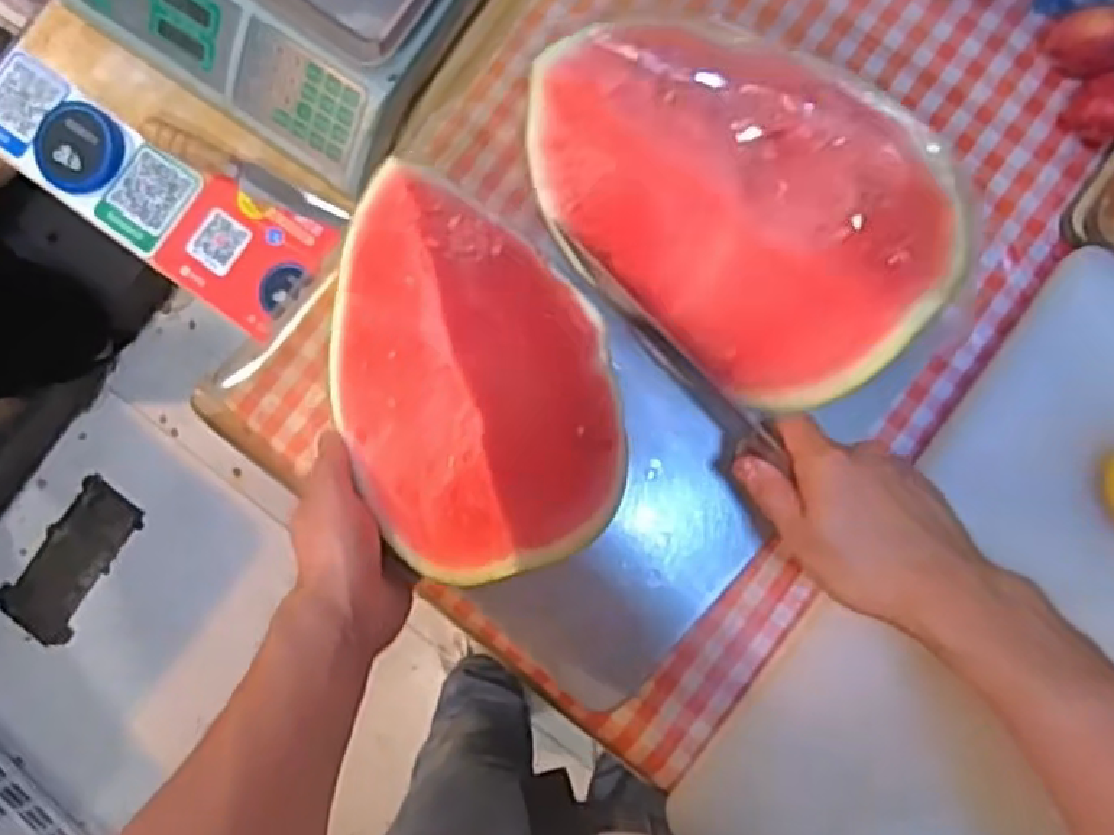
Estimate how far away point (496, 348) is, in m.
0.507
